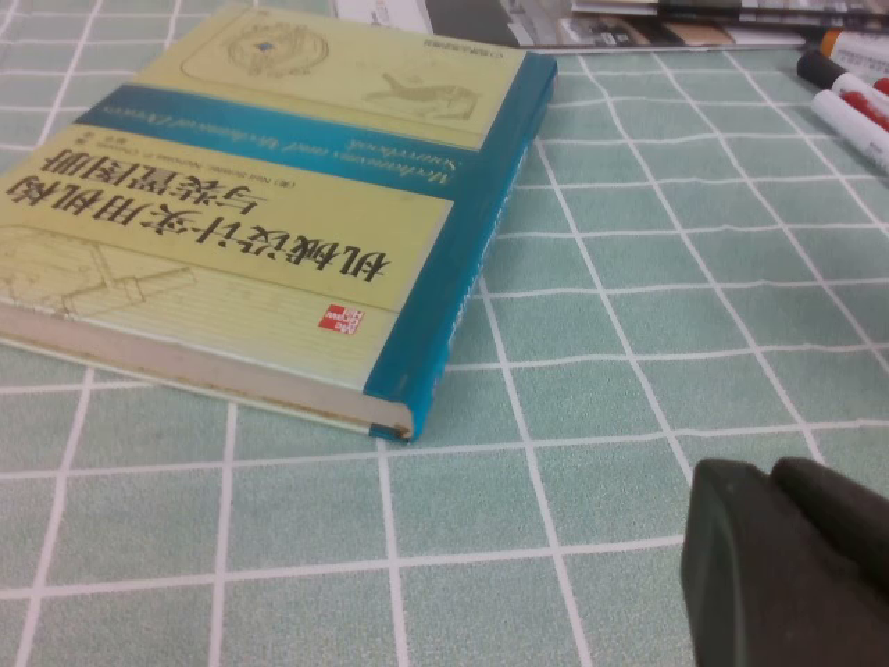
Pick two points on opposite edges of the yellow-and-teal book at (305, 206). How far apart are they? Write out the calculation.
Real size ≈ 19.5 cm
Edge pixels: (47, 142), (484, 251)
Apparent size = √((484 - 47)² + (251 - 142)²) = 450 px
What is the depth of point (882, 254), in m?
0.372
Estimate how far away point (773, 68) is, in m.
0.508
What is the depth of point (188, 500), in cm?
25.8
